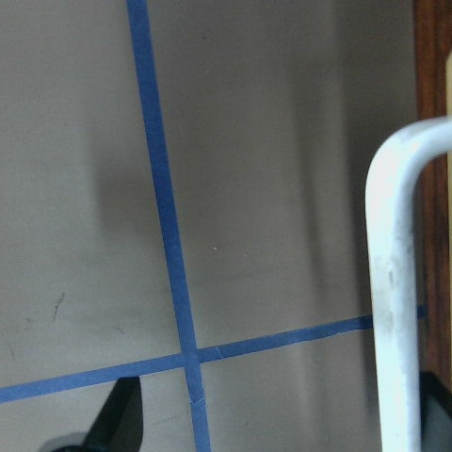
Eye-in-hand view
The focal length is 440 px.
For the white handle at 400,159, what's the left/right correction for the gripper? Right: 3.9 centimetres
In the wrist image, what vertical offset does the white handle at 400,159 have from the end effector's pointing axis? Up: 8.1 centimetres
